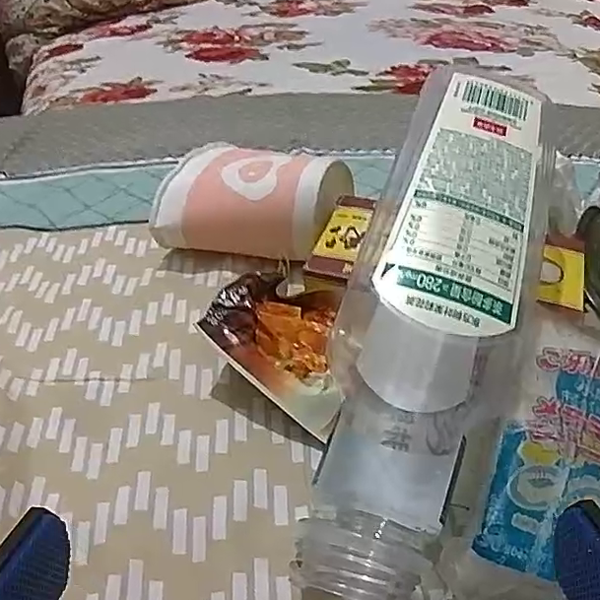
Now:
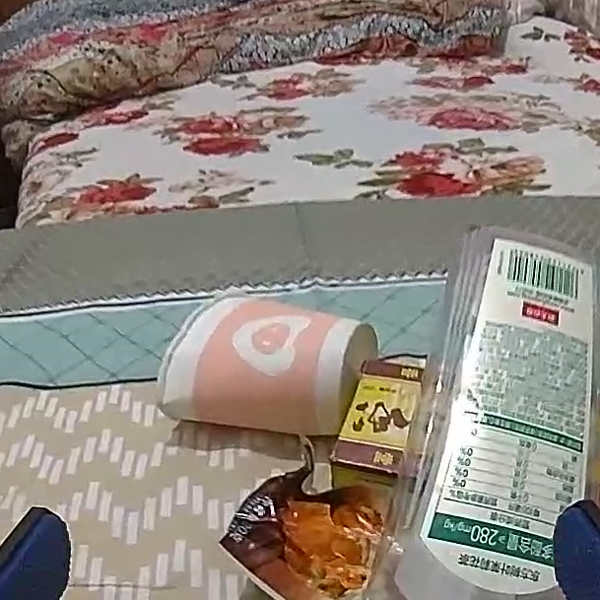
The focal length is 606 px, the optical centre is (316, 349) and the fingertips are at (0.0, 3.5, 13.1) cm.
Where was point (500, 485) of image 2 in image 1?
[445, 245]
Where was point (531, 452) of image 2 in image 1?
[475, 225]
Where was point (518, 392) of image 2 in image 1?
[465, 179]
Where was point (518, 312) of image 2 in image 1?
[470, 124]
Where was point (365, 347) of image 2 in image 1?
[341, 184]
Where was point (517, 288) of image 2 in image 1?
[470, 107]
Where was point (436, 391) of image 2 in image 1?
[394, 185]
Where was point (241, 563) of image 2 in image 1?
[217, 344]
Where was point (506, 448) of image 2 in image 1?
[452, 218]
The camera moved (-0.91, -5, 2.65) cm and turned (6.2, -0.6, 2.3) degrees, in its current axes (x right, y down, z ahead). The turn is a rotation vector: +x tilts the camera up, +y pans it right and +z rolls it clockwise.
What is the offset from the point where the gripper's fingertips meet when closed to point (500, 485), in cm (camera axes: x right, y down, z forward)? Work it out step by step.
In image 1: (445, 245)
Lens distortion: small
With the camera's turn undone = (445, 245) rotated by (-6.2, 0.6, -2.3) degrees = (447, 306)
Parallax in y = 306 − 485 = -179 px
Pixels from centre = 306 − 349 = -43 px
Depth = (focal length × move down − pixels from centre × move ahead) / parallax = (606 × (-5) − (-43) × 2.65) / (-179) = (-3030 − (-113.95)) / (-179) = -2916.05 / (-179) = 16.3 cm
Right of the camera ≈ 5.2 cm
Down from the camera ≈ 3.8 cm
From the fingertips = (right, down, depth) − fingertips = (5.2, 3.8, 16.3) − (0.0, 3.5, 13.1) = (5.2, 0.3, 3.2) cm
If I closed now, would that point be between the fingertips? no
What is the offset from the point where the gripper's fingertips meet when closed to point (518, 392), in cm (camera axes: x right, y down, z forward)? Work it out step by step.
In image 1: (465, 179)
Lens distortion: too large to triangulate
Depth by eye ≈ 17.0 cm
Right of the camera ≈ 5.9 cm
Down from the camera ≈ 1.2 cm
From the fingertips = (right, down, depth) − fingertips = (5.9, 1.2, 17.0) − (0.0, 3.5, 13.1) = (5.9, -2.3, 3.9) cm
If I closed now, would that point be between the fingertips? no
